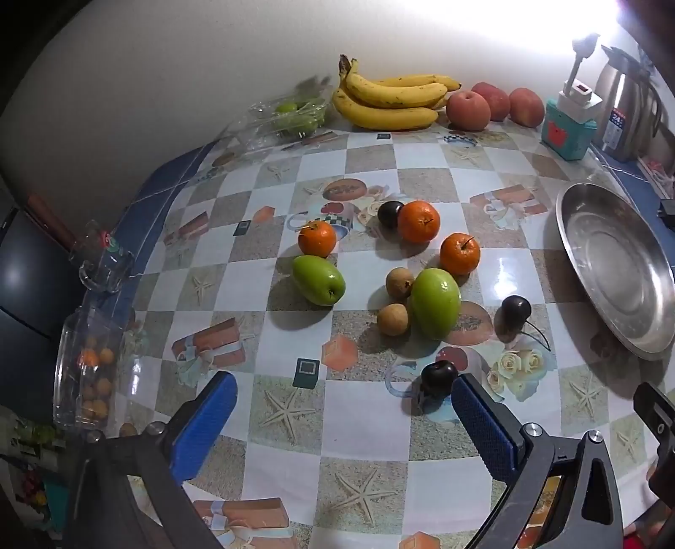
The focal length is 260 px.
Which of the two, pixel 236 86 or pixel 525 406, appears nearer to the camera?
pixel 525 406

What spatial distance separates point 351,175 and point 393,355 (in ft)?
0.744

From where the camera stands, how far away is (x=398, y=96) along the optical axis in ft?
0.967

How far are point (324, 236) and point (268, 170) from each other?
19.8 centimetres

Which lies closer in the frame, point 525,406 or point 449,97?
point 525,406

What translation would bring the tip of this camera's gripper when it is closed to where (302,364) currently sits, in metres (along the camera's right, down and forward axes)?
(-0.032, 0.021, 0.078)

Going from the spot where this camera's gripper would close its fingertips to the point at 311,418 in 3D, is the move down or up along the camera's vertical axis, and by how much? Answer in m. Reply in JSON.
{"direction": "down", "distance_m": 0.061}

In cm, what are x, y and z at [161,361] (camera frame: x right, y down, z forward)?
(-20.9, 7.4, 24.1)

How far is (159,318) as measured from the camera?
0.270m

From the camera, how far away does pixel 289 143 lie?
379mm

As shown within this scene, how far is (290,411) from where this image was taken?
19.3cm

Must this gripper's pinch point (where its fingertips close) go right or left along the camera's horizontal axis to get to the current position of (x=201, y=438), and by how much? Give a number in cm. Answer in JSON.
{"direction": "left", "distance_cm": 4.8}

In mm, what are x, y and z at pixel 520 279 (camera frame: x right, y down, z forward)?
(167, -16, 200)

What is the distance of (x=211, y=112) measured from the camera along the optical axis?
427mm

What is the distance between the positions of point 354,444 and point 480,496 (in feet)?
0.362

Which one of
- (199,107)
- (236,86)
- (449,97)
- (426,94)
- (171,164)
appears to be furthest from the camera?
(171,164)

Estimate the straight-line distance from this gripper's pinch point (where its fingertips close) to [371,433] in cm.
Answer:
8.2

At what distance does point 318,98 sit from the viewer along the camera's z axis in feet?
1.243

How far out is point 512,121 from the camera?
1.049 ft

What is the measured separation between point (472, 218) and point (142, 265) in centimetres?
47.5

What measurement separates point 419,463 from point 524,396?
3.86 inches

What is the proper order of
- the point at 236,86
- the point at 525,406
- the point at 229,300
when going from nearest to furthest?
the point at 525,406 < the point at 229,300 < the point at 236,86

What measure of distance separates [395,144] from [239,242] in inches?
9.86

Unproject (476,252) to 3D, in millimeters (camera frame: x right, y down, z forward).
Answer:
(114, -37, 196)

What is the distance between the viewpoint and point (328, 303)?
8.39 inches

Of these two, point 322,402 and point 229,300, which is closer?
point 322,402

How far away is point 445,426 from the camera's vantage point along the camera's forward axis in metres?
0.164
